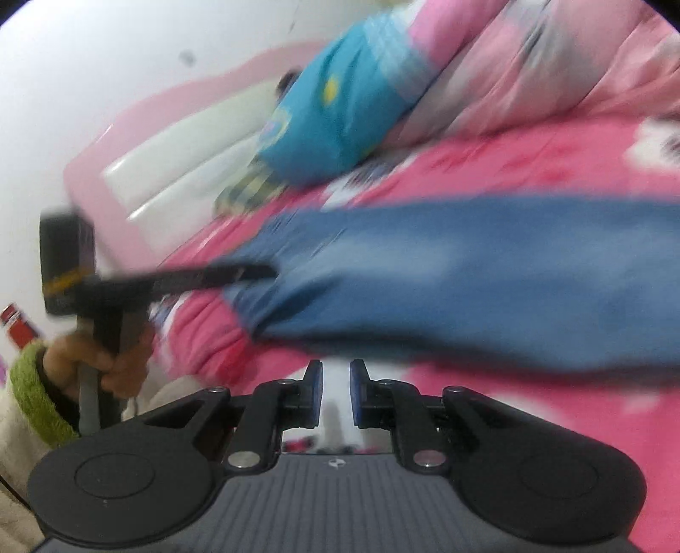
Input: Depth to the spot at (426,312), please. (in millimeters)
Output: Around 192 millimeters
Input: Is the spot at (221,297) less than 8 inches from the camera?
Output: No
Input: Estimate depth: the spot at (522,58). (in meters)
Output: Around 0.333 meters
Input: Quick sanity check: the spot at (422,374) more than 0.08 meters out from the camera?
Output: Yes
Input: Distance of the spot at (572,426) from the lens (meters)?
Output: Around 0.096 meters
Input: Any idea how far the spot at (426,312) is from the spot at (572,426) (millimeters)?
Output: Around 114 millimeters
